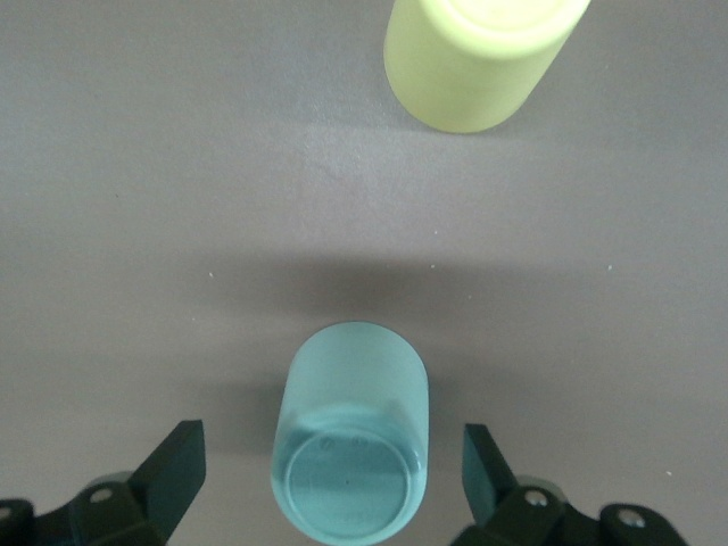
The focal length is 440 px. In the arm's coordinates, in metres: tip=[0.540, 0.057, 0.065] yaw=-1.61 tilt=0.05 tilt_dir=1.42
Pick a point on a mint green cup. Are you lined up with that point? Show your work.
Mint green cup: at (350, 438)
Going straight down, the gripper lands at: (337, 435)
Error right in the picture ≈ 0.006 m
Error up in the picture ≈ 0.006 m
Picture right, in the arm's axes = (cos(yaw), sin(yaw)) = (cos(-1.61), sin(-1.61)) = (-0.039, -0.999)
Picture up, in the arm's axes = (-sin(yaw), cos(yaw)) = (0.999, -0.039)
Move = error right * picture right + error up * picture up = 0.006 * (-0.039, -0.999) + 0.006 * (0.999, -0.039) = (0.006, -0.006) m
Goal = tip + move = (0.540, 0.057) + (0.006, -0.006) = (0.546, 0.051) m
Distance to move = sqrt(0.006^2 + (-0.006)^2) = 0.008 m
Lined up (within 0.02 m)? 0.008 < 0.02, so yes
